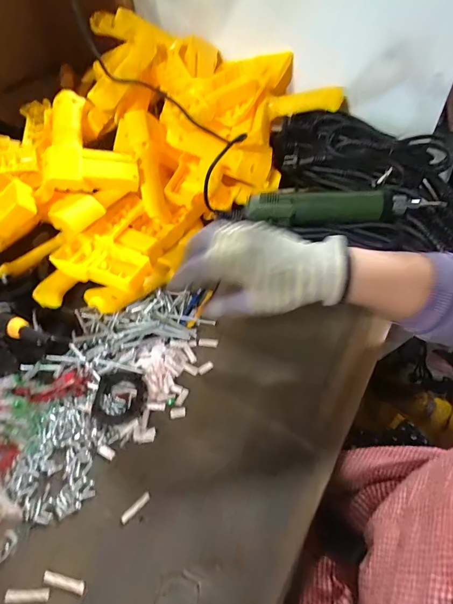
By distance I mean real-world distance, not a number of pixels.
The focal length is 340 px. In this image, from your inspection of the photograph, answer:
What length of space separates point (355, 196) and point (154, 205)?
0.881 feet

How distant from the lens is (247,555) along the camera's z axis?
274mm

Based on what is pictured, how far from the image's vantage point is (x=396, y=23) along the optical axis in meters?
0.342

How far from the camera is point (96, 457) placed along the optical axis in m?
0.334

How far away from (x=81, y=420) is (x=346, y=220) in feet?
1.314

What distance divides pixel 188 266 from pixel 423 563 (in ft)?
0.894

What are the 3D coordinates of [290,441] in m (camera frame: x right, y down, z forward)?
(0.060, 0.132, 0.321)

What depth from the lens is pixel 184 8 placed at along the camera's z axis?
50.8 cm

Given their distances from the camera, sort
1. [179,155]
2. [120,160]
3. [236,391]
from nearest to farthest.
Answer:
[236,391], [120,160], [179,155]

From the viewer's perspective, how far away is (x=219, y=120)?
1.516 feet

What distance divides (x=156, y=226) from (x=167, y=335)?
0.572 feet

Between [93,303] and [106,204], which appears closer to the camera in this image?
[93,303]

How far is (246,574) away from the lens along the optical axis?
26.7cm

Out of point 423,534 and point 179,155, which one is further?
point 179,155

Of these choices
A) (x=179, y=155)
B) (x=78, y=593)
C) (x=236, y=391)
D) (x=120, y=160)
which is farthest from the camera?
(x=179, y=155)

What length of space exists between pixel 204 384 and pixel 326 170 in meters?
0.353

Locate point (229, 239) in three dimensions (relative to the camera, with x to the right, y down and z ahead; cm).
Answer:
(0.3, -5.7, 30.9)

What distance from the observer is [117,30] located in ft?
1.610

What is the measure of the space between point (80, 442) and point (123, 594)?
133 millimetres

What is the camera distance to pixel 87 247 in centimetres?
44.5

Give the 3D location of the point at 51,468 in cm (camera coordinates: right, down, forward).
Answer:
(-17.0, 16.1, 33.0)

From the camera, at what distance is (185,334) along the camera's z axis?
410 mm

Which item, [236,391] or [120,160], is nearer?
[236,391]
